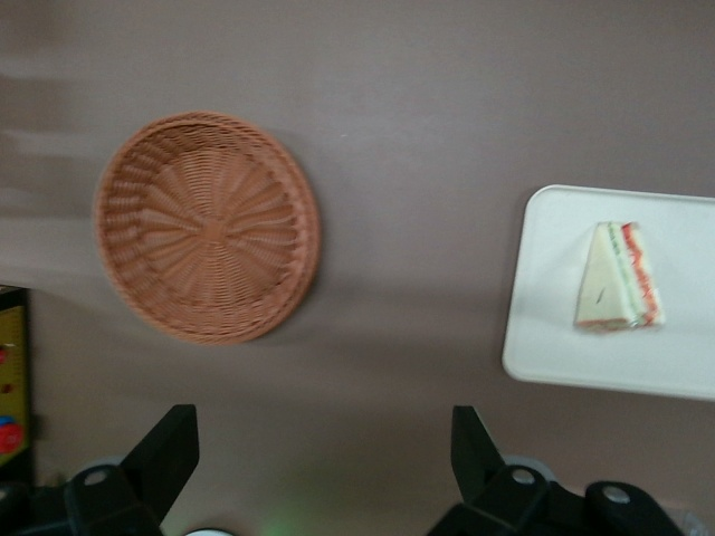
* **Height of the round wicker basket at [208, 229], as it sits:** 57 millimetres
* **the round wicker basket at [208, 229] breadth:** 290 millimetres
